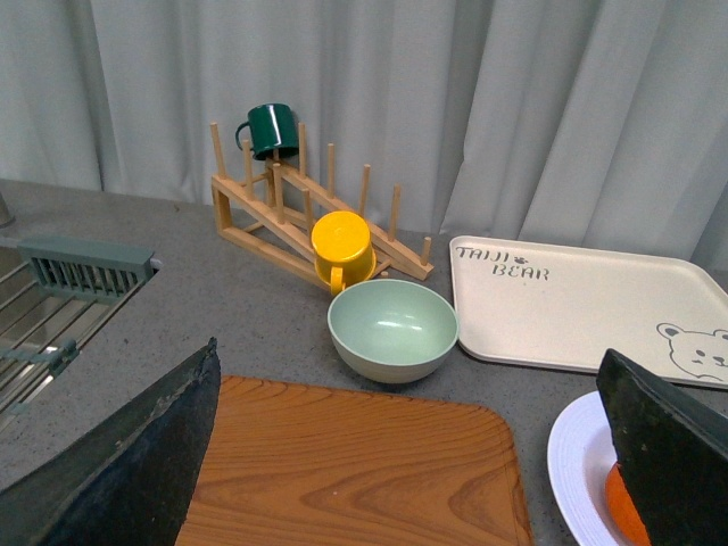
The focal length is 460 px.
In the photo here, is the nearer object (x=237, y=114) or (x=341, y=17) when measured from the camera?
(x=341, y=17)

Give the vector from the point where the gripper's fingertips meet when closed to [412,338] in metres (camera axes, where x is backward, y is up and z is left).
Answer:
(-0.412, -0.048, -0.045)

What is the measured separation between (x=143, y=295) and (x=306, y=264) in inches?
8.42

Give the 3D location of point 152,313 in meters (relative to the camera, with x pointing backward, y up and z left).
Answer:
(-0.551, -0.041, 0.257)

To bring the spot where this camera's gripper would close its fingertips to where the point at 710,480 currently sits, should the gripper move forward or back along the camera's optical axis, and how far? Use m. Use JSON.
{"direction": "back", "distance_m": 0.031}

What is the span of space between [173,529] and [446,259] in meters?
0.633

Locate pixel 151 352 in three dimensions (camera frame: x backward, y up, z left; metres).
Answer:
(-0.494, -0.079, 0.232)

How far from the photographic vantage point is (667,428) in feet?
0.258

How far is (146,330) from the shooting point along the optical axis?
525mm

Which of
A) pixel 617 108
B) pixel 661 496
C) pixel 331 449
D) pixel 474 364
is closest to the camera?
pixel 661 496

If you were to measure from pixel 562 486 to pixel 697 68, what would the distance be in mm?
552

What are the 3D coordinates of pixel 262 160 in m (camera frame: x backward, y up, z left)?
(-0.728, 0.191, 0.163)

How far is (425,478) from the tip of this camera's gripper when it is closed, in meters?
0.313

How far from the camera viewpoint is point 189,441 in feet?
0.276

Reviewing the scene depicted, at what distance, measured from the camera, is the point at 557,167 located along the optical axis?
656mm

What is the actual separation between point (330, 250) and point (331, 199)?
7.91 inches

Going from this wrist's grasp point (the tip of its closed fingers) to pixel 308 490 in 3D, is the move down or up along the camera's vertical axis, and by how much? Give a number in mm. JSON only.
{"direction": "down", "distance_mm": 150}

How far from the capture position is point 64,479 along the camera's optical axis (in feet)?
0.204

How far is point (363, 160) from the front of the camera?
2.326 feet

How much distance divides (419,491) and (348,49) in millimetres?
564

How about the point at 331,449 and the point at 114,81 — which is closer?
the point at 331,449

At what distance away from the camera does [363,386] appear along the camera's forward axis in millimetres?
471

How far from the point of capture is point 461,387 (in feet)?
1.576

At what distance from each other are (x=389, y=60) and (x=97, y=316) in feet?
1.827

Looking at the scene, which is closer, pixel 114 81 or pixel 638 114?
pixel 638 114

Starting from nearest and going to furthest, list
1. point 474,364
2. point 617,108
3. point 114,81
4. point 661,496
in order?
point 661,496, point 474,364, point 617,108, point 114,81

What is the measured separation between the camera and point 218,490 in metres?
0.356
